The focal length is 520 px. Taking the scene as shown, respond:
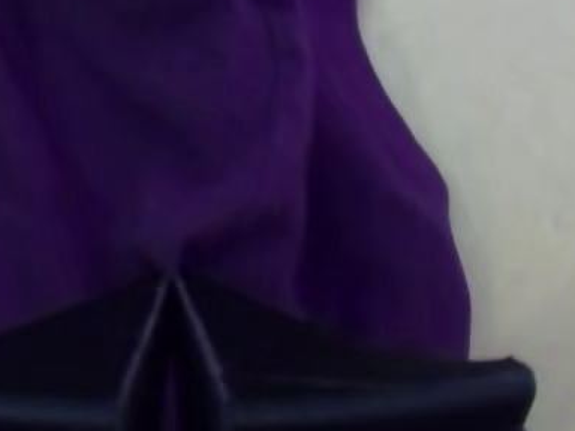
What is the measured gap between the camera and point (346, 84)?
0.550ft

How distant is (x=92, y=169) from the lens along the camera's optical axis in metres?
0.17

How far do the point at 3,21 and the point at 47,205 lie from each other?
7.9 cm

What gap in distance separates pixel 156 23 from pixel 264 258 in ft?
0.29

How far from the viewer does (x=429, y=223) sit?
16.2 centimetres

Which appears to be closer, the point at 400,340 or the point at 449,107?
the point at 400,340

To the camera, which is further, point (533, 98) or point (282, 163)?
point (533, 98)

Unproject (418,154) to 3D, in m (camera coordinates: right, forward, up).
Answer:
(0.045, 0.172, 0.020)

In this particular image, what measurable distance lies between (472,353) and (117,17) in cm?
18.0

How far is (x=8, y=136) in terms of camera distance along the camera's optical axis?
0.17 metres

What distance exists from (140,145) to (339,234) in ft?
0.24

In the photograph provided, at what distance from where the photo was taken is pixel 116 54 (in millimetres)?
168

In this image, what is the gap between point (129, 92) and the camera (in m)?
0.17

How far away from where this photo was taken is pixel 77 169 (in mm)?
172

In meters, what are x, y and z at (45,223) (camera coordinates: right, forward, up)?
(-0.086, 0.171, -0.004)

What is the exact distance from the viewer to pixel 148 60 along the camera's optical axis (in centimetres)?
16.6

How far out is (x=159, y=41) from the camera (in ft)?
0.54

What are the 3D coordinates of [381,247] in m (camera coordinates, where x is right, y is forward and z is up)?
(0.030, 0.163, -0.011)

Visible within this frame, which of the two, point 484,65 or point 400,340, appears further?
point 484,65

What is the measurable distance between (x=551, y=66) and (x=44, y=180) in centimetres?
20.7

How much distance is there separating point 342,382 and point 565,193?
0.578ft
